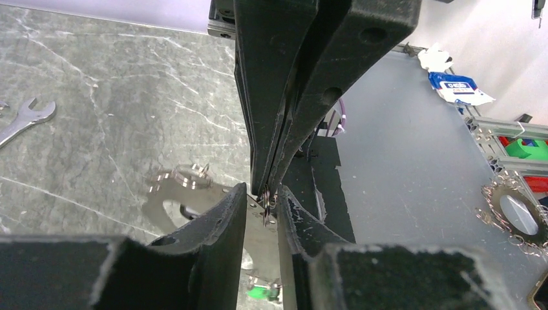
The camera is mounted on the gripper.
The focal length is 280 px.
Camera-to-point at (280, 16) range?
0.077 meters

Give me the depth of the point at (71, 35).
0.547 meters

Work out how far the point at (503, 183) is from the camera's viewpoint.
0.596 meters

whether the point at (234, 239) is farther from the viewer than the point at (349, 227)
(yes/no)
No

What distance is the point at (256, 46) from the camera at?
0.088 meters

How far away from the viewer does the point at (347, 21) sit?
0.077 meters

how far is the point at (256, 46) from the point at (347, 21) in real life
0.028 meters

